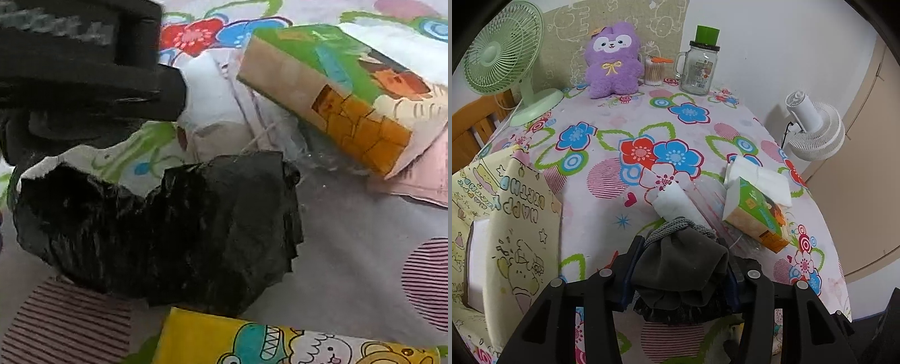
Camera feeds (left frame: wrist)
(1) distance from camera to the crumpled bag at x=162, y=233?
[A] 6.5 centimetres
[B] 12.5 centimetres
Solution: [B]
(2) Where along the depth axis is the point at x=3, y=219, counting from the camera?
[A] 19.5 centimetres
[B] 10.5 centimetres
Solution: [A]
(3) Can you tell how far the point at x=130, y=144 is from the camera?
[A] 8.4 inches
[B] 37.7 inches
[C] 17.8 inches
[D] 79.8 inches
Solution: [A]
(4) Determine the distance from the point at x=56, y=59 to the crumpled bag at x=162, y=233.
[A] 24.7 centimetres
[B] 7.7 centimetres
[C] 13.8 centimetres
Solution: [B]
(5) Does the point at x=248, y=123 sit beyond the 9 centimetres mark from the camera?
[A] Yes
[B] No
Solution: [A]
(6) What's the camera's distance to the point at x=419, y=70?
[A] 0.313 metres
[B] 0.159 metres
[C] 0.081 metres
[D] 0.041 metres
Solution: [B]
